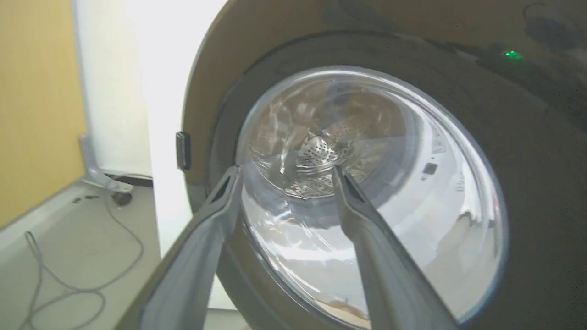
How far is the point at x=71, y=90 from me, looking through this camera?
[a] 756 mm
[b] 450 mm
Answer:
[a]
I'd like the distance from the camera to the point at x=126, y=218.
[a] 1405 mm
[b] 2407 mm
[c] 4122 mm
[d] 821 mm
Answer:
[d]
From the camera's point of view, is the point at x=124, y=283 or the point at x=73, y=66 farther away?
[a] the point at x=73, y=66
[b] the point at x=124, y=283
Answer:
[a]
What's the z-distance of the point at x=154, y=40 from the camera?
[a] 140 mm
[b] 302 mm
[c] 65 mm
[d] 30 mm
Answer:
[b]
